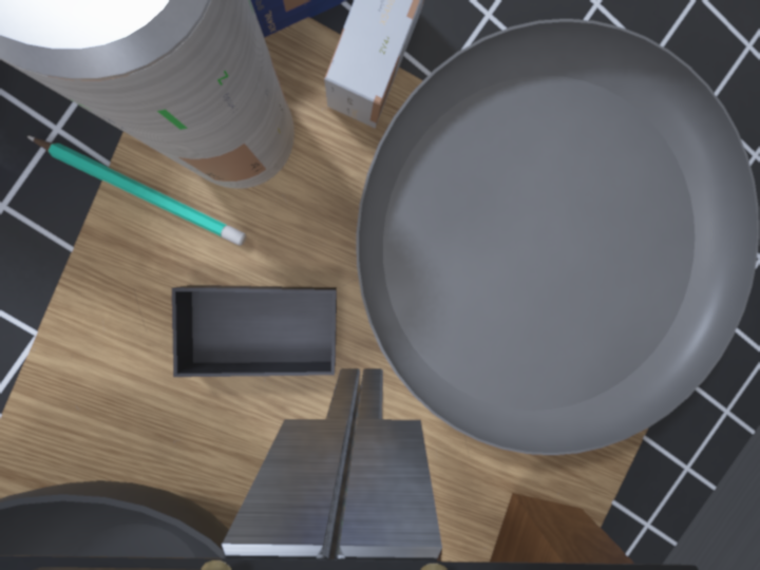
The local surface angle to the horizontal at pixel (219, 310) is 0 degrees.
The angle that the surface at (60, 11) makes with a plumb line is 90 degrees.
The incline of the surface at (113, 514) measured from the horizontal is 8 degrees.
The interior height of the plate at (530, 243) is 0.02m.
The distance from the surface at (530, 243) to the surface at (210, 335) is 0.21m.
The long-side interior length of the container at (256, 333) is 0.08m.
